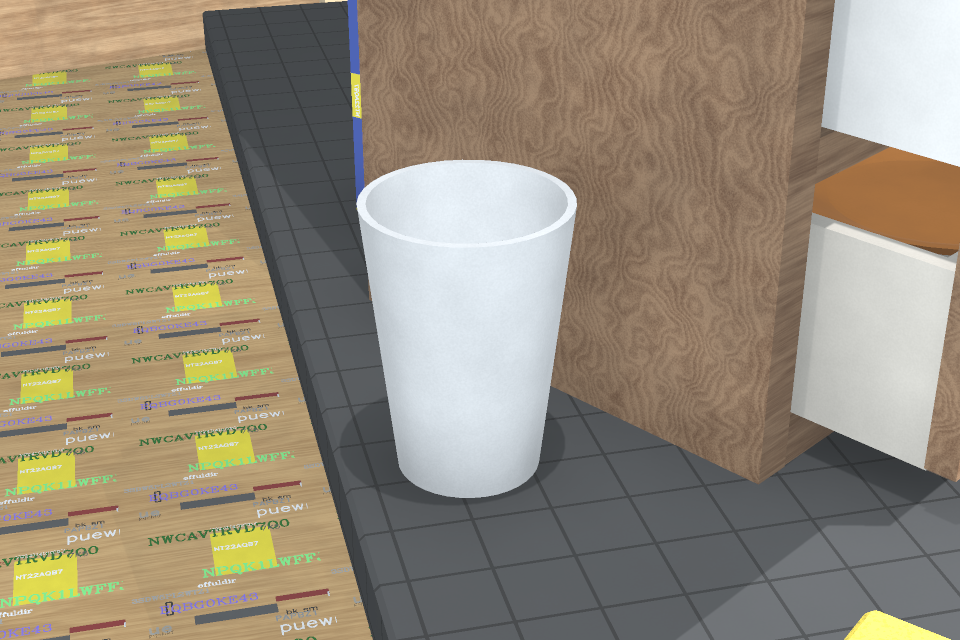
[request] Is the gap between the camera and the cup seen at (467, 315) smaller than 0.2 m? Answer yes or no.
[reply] no
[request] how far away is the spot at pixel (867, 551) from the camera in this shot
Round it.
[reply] about 0.51 m
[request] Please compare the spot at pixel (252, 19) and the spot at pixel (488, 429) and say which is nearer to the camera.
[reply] the spot at pixel (488, 429)
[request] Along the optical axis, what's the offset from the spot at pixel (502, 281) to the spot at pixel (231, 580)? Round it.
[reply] about 1.36 m
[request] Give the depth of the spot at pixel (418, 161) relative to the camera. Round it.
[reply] about 0.61 m
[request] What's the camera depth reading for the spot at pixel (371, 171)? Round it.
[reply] about 0.64 m
